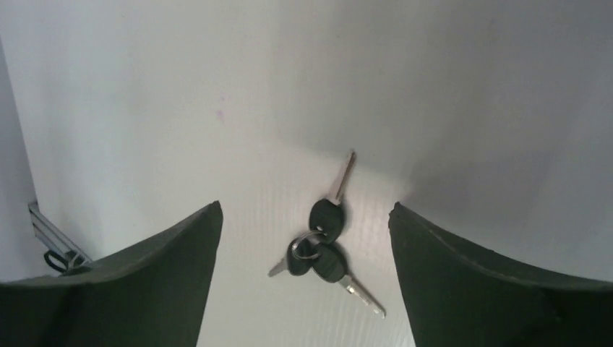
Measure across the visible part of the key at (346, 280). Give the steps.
Physical size ~ 5.5 cm
Opposite edges: (313, 247), (383, 317)
Size in pixels = sqrt((383 - 313)**2 + (317 - 247)**2) = 99 px
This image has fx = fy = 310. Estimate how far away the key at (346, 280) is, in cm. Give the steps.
Distance = focal length * physical size / size in pixels = 310 * 5.5 / 99 = 17.2 cm
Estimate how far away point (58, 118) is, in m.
0.431
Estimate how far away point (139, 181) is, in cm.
32.0
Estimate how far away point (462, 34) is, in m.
0.121
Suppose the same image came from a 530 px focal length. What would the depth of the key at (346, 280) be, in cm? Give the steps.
Distance = focal length * physical size / size in pixels = 530 * 5.5 / 99 = 29.4 cm
